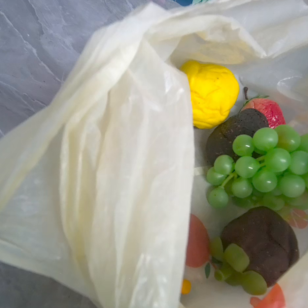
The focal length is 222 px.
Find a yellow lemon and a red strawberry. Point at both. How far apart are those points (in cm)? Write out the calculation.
Yellow lemon: pixel (211, 93), depth ≈ 19.2 cm
Red strawberry: pixel (268, 112), depth ≈ 21.1 cm
Offset across the image ≈ 6.2 cm
Depth offset = 21.1 - 19.2 = 1.9 cm
Straight-line distance = √(offset across the image² + depth offset²) = √(6.2² + 1.9²) = 6.5 cm
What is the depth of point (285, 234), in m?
0.17
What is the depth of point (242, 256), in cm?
16.7
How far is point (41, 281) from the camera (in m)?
0.14
